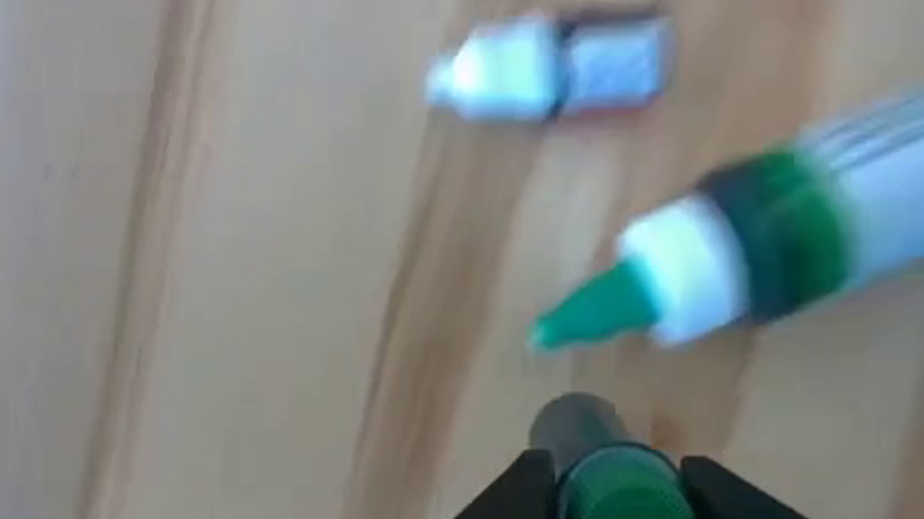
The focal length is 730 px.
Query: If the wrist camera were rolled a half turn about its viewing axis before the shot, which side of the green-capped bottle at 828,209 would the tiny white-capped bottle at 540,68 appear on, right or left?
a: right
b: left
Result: a
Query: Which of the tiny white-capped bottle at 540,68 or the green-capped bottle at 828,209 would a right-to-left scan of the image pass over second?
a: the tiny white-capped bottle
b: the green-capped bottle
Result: a
